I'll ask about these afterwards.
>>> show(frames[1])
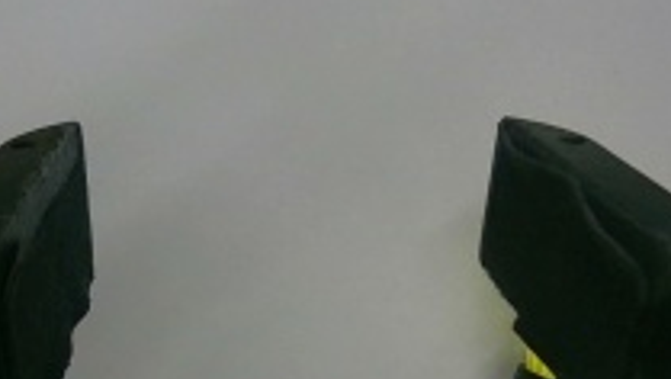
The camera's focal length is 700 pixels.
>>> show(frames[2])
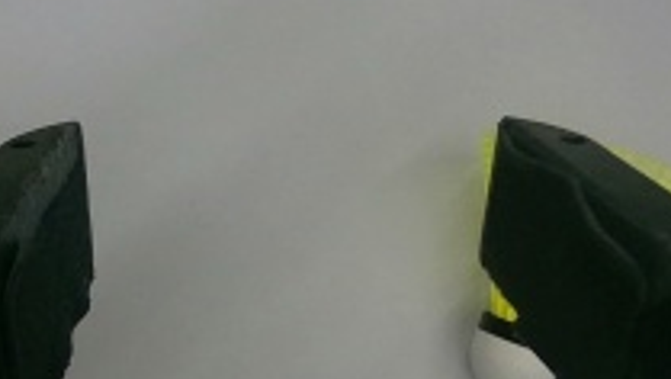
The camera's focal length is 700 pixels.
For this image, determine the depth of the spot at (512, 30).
0.289 metres

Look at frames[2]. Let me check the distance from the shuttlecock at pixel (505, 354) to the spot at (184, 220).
0.112 metres

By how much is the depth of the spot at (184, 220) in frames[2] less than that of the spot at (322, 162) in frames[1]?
0.044 metres

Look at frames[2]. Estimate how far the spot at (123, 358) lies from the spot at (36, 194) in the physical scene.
0.151 metres

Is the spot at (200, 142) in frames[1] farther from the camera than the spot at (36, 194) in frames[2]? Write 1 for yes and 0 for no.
1

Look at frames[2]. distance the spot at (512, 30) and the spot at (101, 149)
0.167 metres

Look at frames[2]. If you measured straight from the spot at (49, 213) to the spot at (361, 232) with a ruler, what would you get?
0.172 metres

